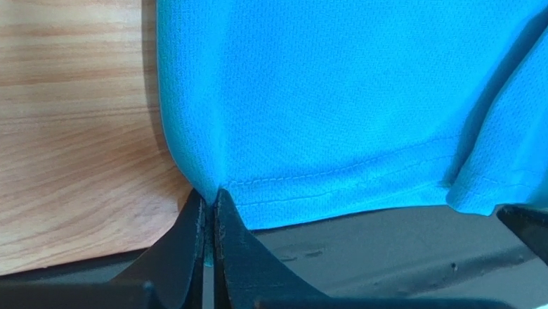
The teal t-shirt @ (368, 43) is how far from the camera?
A: 72 millimetres
B: 147 millimetres
B: 147 millimetres
By what amount is the surface at (533, 288) deeper than the surface at (165, 36)?
A: 100 millimetres
B: 397 millimetres
C: 51 millimetres
D: 200 millimetres
D: 200 millimetres
The surface at (57, 80) and the surface at (516, 273): which one is nearer to the camera?
A: the surface at (57, 80)
B: the surface at (516, 273)
A: the surface at (57, 80)
Kindly provide the distance between the surface at (516, 273) and the teal t-shirt @ (368, 43).
A: 338 millimetres
B: 209 millimetres
B: 209 millimetres
Depth to the surface at (360, 284), please.
A: 333 millimetres
B: 221 millimetres
B: 221 millimetres
Let me check the distance from the surface at (533, 288) to the surface at (166, 282).
A: 573 millimetres
B: 305 millimetres
B: 305 millimetres
